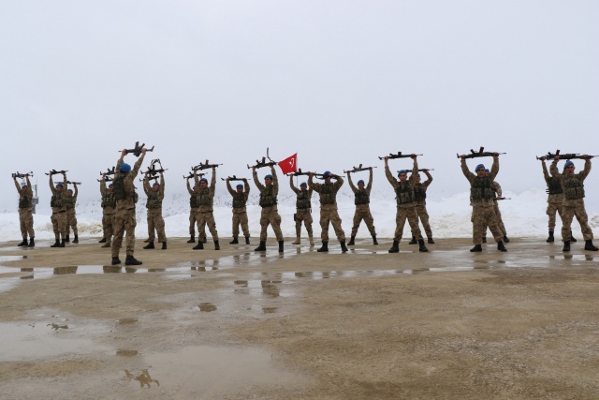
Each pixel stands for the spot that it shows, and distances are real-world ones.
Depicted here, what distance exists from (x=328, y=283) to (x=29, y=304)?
369 centimetres

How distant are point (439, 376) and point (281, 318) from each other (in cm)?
179

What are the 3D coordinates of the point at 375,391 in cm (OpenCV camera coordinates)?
(43, 107, 232)

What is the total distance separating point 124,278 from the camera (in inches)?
264

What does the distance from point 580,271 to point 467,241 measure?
8.33 meters

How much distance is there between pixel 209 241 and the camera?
1802 centimetres

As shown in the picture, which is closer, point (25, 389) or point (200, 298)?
point (25, 389)

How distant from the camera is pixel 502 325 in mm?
3504

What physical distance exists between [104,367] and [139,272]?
5030 millimetres

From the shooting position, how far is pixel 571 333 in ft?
10.6

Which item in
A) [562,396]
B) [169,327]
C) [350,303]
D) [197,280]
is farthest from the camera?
[197,280]

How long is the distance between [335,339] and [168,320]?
169cm

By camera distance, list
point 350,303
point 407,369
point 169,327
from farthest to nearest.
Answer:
point 350,303
point 169,327
point 407,369

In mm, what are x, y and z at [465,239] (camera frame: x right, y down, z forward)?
(6321, 1496, 15789)

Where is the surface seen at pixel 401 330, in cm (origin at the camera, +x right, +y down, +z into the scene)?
(85, 109, 346)

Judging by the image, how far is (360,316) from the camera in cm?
398

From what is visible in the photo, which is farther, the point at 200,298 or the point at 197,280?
the point at 197,280

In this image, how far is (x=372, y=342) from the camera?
3.17 m

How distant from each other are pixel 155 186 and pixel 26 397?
12.7 m

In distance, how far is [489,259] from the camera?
27.7ft

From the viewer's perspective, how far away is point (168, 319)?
401 cm

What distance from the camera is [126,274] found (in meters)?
7.27

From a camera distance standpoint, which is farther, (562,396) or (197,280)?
(197,280)
